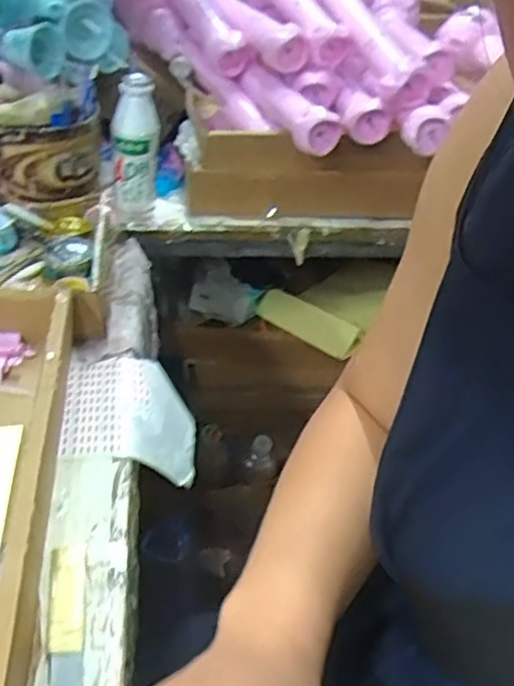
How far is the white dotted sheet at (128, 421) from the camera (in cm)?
51.9
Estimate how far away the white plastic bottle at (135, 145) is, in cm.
72.1
